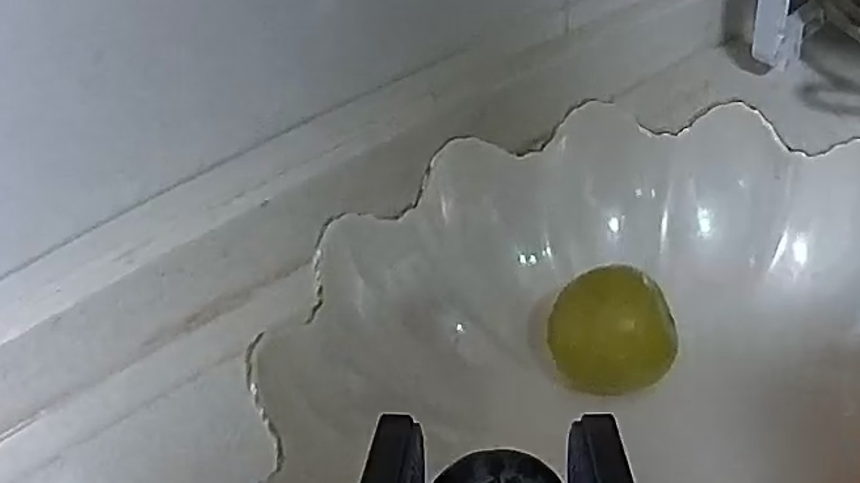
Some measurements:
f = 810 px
Is the green grape near <612, 330> thinner than 10 centimetres across? Answer: yes
Which way must the green grape near <612, 330> move to be centred horizontally in the photo, right or left? Answer: left
